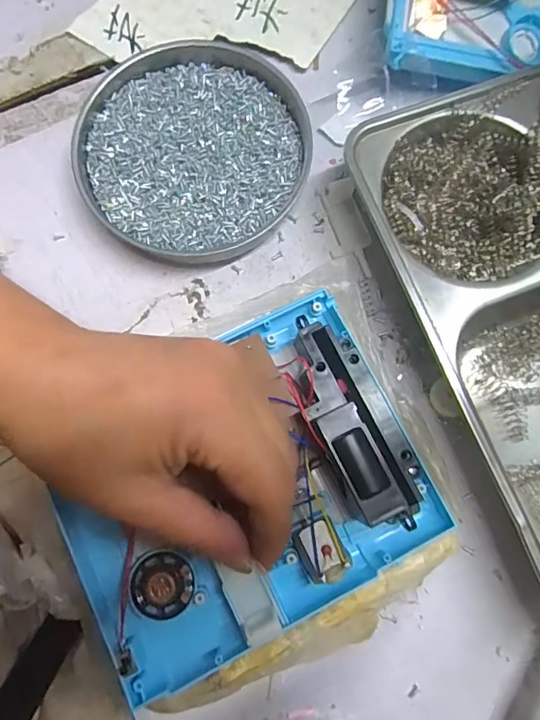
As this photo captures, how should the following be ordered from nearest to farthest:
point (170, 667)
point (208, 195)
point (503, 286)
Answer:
point (170, 667)
point (503, 286)
point (208, 195)

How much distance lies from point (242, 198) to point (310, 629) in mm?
234

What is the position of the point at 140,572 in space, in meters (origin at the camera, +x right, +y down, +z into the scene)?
(-0.060, 0.098, 0.219)

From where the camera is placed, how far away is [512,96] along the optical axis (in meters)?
0.27

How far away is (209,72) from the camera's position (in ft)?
0.98

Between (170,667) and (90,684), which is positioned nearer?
(170,667)

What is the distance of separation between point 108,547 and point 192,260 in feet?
0.54

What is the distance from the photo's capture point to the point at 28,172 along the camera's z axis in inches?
11.81

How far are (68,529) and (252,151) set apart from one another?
0.24 m

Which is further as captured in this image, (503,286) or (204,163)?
(204,163)

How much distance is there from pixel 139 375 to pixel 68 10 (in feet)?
0.99

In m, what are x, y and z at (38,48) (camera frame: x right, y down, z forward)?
(-0.152, -0.205, 0.312)

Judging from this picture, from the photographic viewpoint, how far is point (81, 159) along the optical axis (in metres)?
0.28

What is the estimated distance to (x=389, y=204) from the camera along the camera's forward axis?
0.836ft

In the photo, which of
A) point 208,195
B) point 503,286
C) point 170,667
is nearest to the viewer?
point 170,667

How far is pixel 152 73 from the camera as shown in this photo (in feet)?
0.98

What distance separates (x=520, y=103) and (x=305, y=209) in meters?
0.13

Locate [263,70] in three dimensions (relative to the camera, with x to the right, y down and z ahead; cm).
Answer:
(-0.4, -18.1, 29.8)

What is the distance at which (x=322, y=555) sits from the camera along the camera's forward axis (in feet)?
0.69

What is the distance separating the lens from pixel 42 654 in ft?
0.96

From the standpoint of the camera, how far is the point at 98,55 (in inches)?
12.22

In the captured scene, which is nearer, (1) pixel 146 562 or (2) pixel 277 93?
(1) pixel 146 562

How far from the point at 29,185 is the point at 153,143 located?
0.08 meters
